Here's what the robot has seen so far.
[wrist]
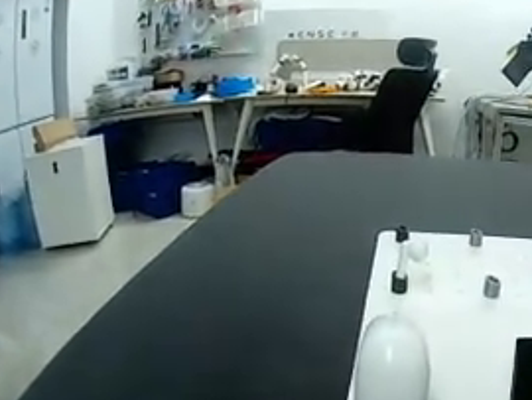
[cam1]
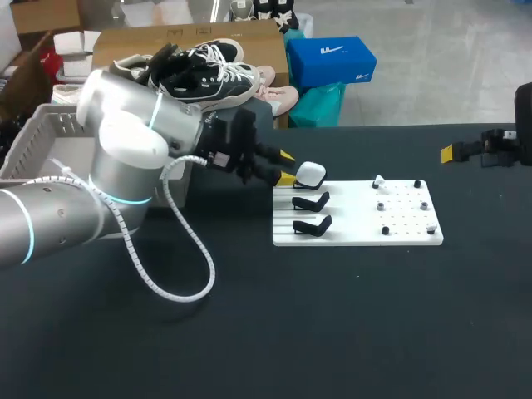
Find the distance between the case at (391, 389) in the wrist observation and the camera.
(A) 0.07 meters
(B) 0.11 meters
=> B
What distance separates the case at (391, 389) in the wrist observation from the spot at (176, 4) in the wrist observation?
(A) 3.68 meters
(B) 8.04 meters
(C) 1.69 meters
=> A
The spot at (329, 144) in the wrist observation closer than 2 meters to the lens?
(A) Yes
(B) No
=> B
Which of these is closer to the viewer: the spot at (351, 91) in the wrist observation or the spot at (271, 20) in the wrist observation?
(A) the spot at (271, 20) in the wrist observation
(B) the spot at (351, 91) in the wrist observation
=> B
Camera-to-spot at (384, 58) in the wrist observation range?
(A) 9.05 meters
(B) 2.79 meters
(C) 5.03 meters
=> B
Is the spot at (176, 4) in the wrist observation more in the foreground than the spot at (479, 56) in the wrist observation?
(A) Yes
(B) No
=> B
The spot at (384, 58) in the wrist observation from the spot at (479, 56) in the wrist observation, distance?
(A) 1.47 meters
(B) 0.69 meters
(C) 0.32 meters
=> B
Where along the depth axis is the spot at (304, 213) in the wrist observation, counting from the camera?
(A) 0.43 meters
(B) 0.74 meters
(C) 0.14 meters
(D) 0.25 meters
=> A
